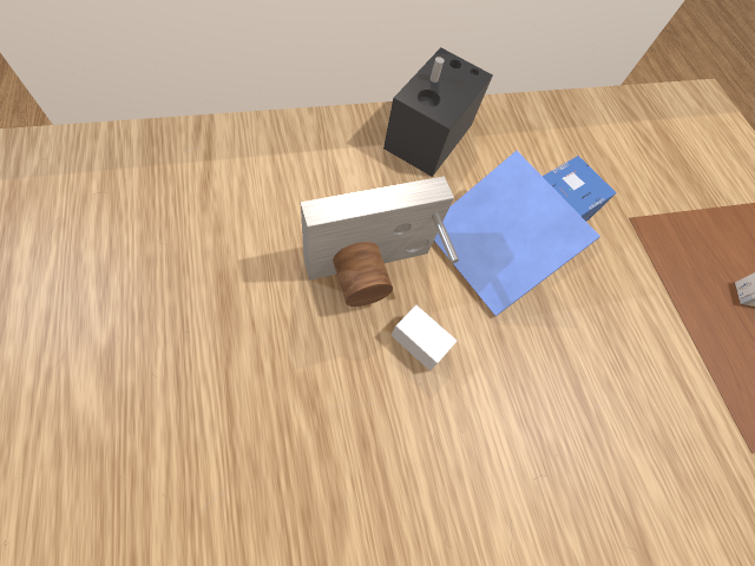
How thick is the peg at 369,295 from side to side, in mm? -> 47
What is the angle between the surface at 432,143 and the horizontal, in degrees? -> 90
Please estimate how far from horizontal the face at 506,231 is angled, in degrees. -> 33
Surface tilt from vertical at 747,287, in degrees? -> 0
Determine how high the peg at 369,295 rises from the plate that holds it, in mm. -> 46
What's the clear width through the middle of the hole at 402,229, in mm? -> 19
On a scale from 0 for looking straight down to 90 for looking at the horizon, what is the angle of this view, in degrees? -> 26
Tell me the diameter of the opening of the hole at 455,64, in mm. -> 15
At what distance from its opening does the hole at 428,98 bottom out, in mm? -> 9
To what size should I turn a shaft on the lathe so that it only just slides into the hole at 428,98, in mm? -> 26
